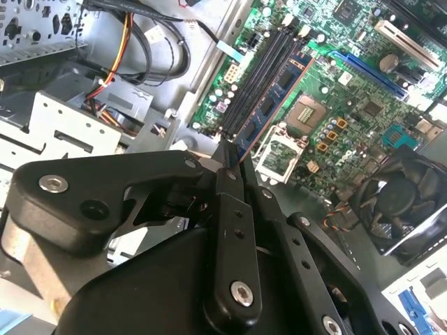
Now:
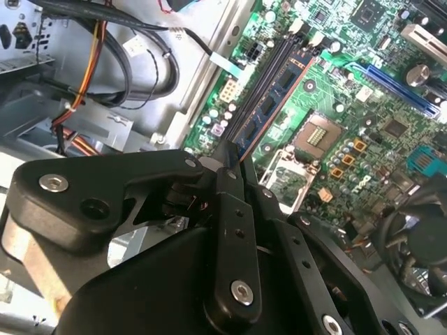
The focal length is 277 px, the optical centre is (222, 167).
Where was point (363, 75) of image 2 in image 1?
[344, 62]
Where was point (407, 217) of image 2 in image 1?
[379, 183]
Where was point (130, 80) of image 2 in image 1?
[150, 63]
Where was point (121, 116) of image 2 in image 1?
[143, 92]
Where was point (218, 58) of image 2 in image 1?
[223, 45]
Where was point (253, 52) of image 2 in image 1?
[252, 41]
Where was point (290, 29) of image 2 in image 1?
[283, 22]
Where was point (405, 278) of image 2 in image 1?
[373, 228]
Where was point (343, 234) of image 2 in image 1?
[329, 204]
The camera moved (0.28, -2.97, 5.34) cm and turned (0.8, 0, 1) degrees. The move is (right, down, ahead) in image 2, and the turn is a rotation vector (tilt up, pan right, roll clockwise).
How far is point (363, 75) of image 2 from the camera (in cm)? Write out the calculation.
Same point in image 1: (344, 62)
Lens distortion: small
Corrected for the turn = (344, 62) rotated by (-0.8, 0, -1) degrees = (342, 64)
Disparity in x = 342 - 363 = -21 px
Pixels from centre = 342 - 222 = 120 px
Depth = (focal length * move right - pixels from centre * move ahead) / disparity = (277 * 0.28 - 120 * 5.34) / (-21) = (77.56 - 640.8) / (-21) = -563.24 / (-21) = 26.8 cm
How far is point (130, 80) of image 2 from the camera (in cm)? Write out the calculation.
Same point in image 1: (150, 63)
Lens distortion: small
Corrected for the turn = (150, 63) rotated by (-0.8, 0, -1) degrees = (149, 69)
Disparity in x = 149 - 130 = 19 px
Pixels from centre = 149 - 222 = -73 px
Depth = (focal length * move right - pixels from centre * move ahead) / disparity = (277 * 0.28 - (-73) * 5.34) / 19 = (77.56 - (-389.82)) / 19 = 467.38 / 19 = 24.6 cm
